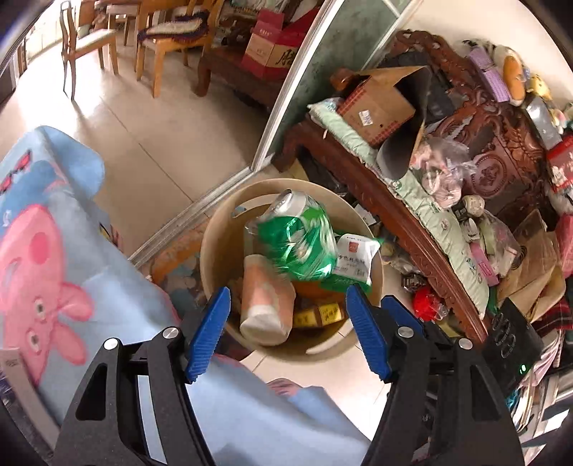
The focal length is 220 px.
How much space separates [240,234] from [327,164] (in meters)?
0.744

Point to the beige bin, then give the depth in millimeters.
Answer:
(215, 251), 217 millimeters

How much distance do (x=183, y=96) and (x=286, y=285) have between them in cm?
154.0

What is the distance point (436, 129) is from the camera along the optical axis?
0.924 meters

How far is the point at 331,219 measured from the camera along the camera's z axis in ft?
0.995

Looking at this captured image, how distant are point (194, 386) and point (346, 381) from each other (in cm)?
93.6

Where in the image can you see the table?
[47, 258]

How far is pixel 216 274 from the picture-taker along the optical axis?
21.6 centimetres

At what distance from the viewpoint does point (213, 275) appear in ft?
0.688

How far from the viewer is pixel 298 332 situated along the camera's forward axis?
0.858 ft

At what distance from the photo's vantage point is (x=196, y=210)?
90.4cm

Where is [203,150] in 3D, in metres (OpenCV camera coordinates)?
(-0.449, -0.453, 1.050)

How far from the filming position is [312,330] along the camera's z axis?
261 millimetres

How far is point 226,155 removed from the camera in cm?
108.9

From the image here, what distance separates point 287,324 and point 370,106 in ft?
2.770

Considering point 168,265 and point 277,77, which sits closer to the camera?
point 168,265

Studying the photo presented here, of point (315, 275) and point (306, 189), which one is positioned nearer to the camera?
point (315, 275)

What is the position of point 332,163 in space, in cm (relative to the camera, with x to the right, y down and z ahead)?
(18.3, -30.3, 87.8)

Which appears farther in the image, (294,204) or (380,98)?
(380,98)
